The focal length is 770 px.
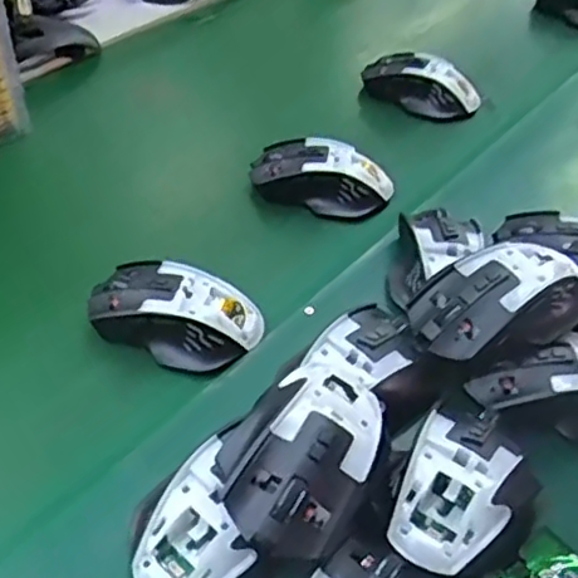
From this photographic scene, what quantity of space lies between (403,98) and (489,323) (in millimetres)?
387

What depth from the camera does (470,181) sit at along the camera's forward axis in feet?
2.56

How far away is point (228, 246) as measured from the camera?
45.27 inches

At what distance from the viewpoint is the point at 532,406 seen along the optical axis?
468 millimetres

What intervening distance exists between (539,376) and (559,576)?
0.383 ft

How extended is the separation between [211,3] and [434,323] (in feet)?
2.10

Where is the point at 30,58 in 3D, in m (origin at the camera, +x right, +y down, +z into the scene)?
(-0.265, -0.236, 0.773)

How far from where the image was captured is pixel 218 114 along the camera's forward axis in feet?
3.50

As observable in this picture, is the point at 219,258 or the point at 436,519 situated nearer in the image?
the point at 436,519

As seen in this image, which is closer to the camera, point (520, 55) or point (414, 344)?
point (414, 344)

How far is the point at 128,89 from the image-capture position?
40.35 inches

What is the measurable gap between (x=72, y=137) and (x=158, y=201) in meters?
0.15

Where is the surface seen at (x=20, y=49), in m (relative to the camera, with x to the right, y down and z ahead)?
(-0.273, -0.243, 0.767)

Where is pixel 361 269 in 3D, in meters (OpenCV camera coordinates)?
(0.057, -0.015, 0.602)

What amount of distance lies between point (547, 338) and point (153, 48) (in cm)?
69.9

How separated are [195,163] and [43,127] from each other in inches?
8.40

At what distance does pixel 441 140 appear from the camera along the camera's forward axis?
2.567ft

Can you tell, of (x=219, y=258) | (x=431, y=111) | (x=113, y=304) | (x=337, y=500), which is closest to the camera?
(x=337, y=500)

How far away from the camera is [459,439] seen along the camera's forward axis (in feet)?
1.36

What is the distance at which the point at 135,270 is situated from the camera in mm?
539

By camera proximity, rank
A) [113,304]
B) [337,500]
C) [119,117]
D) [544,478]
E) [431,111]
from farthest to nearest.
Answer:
[119,117] > [431,111] > [113,304] > [544,478] > [337,500]

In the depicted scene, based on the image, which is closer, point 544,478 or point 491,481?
point 491,481

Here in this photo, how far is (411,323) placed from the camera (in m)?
0.50
